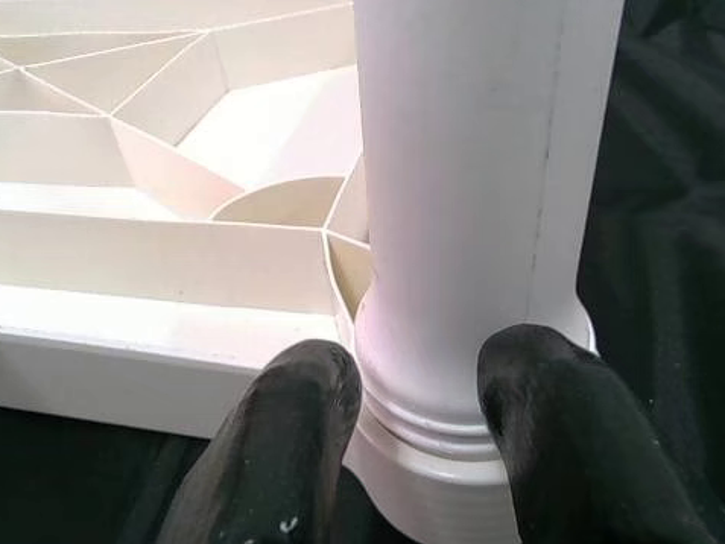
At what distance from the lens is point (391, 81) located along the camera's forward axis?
0.276 ft

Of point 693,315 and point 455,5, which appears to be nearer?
point 455,5

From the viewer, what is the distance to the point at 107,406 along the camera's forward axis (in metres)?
0.157

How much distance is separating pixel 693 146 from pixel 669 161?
0.020m

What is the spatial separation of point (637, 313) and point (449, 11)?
132mm

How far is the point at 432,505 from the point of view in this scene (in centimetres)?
11.3

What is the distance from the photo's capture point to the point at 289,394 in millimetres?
73

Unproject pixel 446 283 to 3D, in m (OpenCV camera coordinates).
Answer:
(0.013, 0.002, 0.097)

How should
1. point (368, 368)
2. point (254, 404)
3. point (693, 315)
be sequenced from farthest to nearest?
point (693, 315) → point (368, 368) → point (254, 404)

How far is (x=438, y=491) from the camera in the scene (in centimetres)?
11.0

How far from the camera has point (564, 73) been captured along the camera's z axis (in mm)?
79

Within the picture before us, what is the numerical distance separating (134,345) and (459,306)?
8.4 centimetres

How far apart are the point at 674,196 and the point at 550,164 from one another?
0.170 meters

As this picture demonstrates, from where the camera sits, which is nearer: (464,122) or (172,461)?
(464,122)

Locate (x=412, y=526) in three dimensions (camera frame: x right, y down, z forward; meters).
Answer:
(0.010, 0.050, 0.119)

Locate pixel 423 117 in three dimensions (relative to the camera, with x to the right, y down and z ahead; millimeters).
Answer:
(8, -21, 84)

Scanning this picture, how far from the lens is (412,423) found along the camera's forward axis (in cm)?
11.0

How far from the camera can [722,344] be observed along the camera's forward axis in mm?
166

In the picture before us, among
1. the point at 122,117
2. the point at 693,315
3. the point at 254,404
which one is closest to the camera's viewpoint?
the point at 254,404

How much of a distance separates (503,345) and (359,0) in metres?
0.052

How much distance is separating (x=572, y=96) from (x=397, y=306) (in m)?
0.044

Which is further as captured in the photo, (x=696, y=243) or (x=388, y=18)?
(x=696, y=243)

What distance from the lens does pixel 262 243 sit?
0.173m
